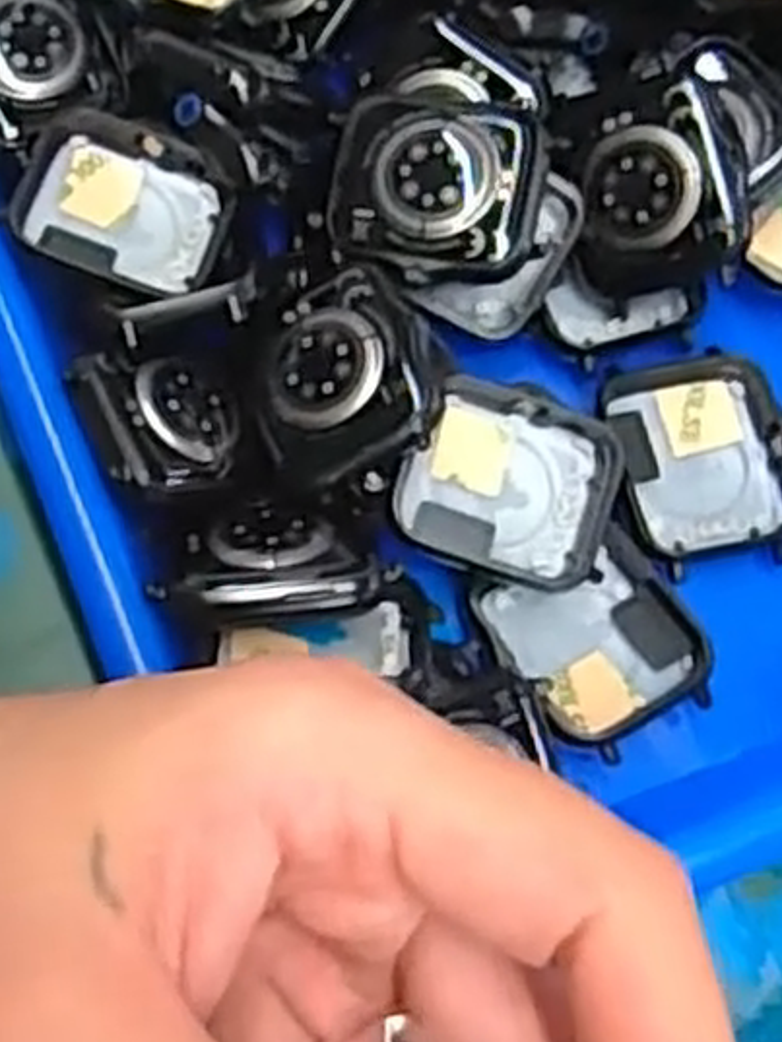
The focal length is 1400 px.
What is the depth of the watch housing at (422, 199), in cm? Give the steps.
Edge pixels: (329, 187), (543, 187)
True size ≈ 4.4 cm
Size in the image = 543 - 329 = 214 px
Depth = focal length · true size / size in the image = 1400 · 4.4 / 214 = 28.8 cm
